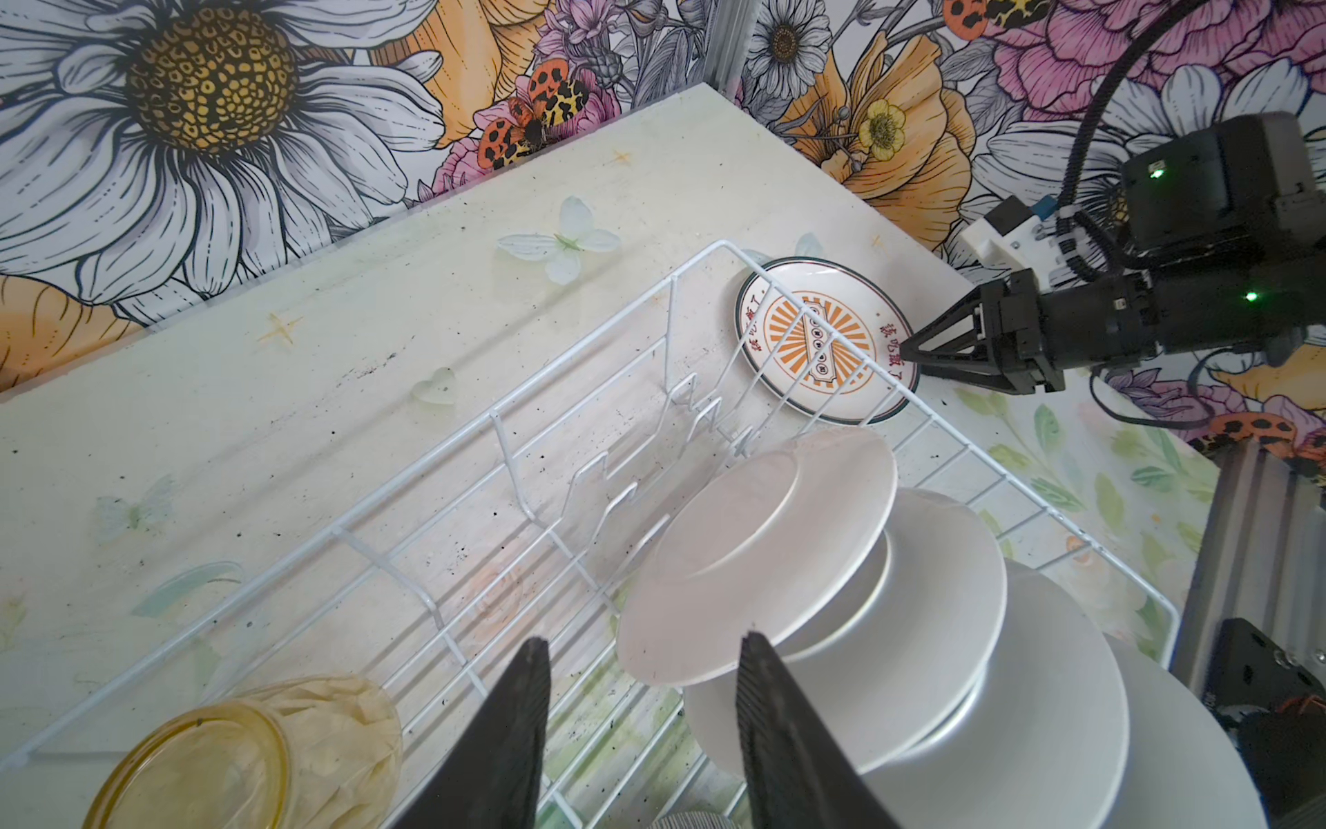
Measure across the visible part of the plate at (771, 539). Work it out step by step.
Physical span ≈ 16.4 cm
Edges: (623, 666), (886, 443)
Span in the image = √((886 − 623)² + (666 − 443)²) = 345 px
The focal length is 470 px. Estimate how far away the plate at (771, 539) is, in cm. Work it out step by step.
Distance from the camera = focal length × physical span / span in the image = 470 × 16.4 / 345 = 22.3 cm
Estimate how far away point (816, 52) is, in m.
0.582
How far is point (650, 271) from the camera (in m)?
0.463
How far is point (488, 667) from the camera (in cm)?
29.1
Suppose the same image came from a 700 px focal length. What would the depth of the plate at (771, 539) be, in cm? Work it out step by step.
Distance from the camera = focal length × physical span / span in the image = 700 × 16.4 / 345 = 33.3 cm
